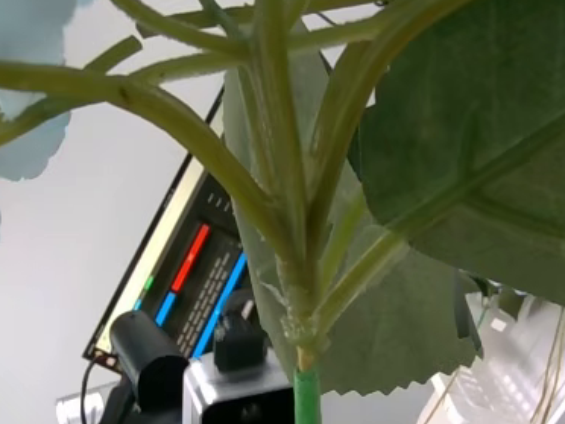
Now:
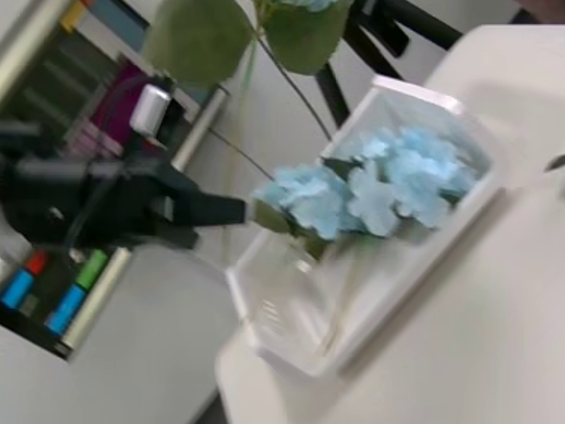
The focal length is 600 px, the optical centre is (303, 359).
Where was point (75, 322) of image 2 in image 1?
hidden
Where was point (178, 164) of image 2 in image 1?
hidden
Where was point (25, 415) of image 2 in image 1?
out of view
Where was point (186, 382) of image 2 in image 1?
out of view
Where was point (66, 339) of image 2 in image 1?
hidden
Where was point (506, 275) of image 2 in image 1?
out of view
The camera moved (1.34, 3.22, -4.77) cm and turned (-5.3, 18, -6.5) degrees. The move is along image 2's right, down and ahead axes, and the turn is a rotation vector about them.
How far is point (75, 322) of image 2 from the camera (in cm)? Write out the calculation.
In image 1: hidden, so can't triangulate
Depth: about 190.0 cm
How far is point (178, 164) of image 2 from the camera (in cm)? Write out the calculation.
In image 1: hidden, so can't triangulate
Depth: about 197.1 cm
